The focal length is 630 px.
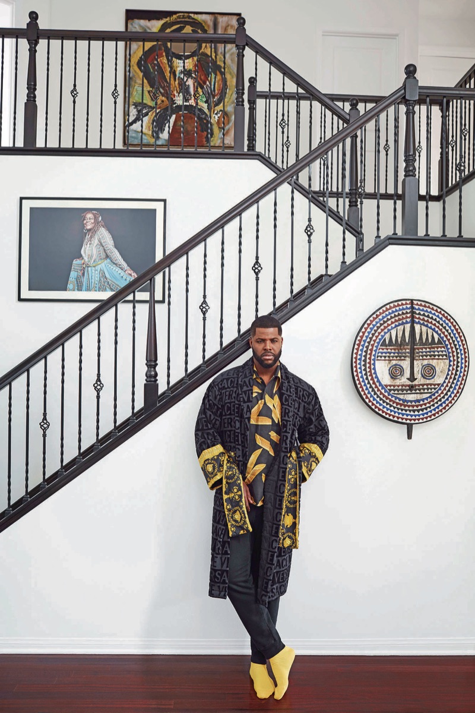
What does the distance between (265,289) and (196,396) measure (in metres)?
1.69

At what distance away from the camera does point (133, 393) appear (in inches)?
127

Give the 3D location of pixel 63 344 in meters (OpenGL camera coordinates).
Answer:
(-0.87, 0.06, -3.18)

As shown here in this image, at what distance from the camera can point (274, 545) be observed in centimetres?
278

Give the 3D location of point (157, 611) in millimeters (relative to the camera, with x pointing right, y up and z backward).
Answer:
(-403, -1273, -3174)

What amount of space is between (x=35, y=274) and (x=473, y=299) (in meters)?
3.02

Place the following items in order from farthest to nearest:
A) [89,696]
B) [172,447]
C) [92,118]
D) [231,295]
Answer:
[92,118] > [231,295] > [172,447] > [89,696]

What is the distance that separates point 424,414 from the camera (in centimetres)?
326

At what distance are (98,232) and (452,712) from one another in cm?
368

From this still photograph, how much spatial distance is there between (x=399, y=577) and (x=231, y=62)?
17.8 ft

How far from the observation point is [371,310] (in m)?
3.31

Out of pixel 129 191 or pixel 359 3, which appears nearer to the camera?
pixel 129 191

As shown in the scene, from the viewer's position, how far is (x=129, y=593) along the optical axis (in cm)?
317

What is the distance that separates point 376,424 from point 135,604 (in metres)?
1.52

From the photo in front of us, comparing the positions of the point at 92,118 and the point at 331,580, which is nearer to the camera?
the point at 331,580

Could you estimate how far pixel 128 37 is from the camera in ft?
15.2

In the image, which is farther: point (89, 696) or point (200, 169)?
point (200, 169)

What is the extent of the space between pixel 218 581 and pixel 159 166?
3.08 m

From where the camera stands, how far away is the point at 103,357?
15.3ft

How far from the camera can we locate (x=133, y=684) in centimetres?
281

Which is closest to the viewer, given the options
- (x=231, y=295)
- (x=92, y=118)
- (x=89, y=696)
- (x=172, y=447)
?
(x=89, y=696)

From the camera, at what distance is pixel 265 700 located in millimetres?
2695

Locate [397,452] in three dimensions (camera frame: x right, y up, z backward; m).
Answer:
(0.83, -0.50, -3.29)
